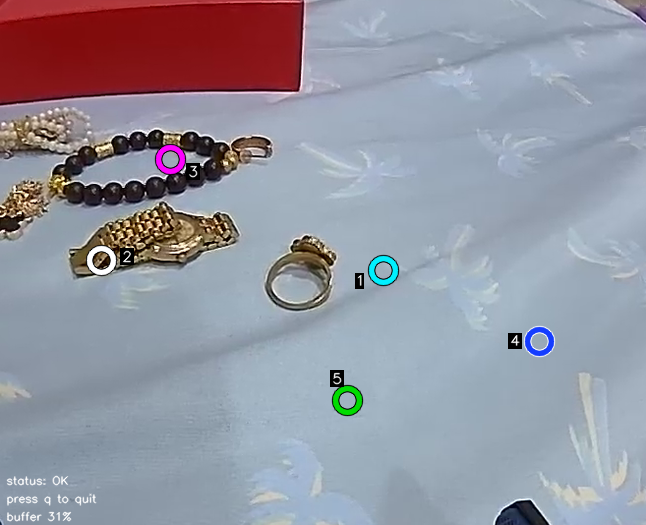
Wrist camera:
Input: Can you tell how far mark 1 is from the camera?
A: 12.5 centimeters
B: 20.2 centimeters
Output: B
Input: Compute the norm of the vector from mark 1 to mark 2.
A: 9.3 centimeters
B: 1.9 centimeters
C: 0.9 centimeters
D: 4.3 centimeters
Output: A
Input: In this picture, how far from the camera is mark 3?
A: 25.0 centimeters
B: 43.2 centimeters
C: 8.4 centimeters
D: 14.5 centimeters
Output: A
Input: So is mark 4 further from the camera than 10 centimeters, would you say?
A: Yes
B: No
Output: A
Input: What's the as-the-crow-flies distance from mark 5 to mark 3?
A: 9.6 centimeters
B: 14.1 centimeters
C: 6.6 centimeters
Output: B
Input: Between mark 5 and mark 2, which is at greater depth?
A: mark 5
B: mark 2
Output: B
